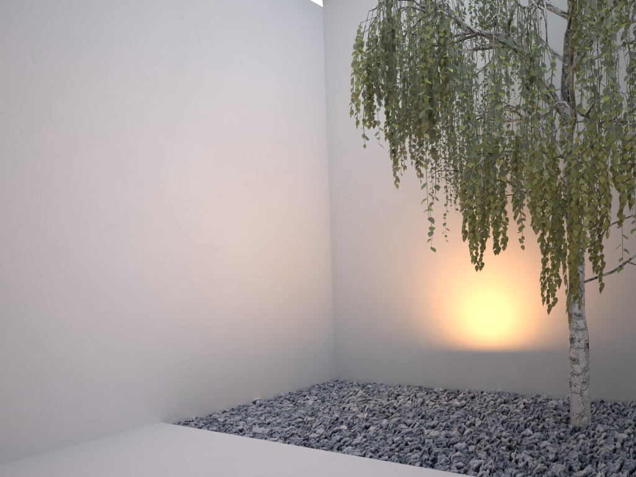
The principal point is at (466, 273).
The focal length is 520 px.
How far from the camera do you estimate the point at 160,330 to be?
325cm

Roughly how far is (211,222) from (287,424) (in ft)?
4.91

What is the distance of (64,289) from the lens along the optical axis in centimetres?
282

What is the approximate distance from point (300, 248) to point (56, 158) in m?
1.71

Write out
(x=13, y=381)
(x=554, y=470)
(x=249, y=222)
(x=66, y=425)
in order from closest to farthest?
(x=554, y=470), (x=13, y=381), (x=66, y=425), (x=249, y=222)

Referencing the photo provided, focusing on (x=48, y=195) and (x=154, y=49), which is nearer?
(x=48, y=195)

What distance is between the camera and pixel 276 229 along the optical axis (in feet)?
13.2

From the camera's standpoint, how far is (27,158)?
106 inches

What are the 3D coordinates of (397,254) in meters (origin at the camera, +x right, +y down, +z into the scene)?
(-0.54, -0.15, 4.14)

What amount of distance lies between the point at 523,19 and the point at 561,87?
0.81 meters

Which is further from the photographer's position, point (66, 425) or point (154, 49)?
point (154, 49)

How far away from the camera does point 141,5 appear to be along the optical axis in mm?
3216

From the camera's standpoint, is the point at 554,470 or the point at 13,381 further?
the point at 13,381

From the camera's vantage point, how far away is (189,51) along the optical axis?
347 cm

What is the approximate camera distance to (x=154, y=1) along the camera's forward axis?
3284 millimetres

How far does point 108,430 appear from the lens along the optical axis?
298 centimetres

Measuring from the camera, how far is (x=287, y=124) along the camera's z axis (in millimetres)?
4154

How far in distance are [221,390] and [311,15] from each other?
122 inches

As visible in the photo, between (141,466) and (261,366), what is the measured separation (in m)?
1.45

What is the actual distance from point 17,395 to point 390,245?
240cm

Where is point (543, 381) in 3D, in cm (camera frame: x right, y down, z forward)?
(54, 72, 351)

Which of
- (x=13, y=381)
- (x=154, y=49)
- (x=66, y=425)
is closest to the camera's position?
(x=13, y=381)

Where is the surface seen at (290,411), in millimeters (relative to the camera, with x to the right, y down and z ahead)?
(-1126, 904, 3429)
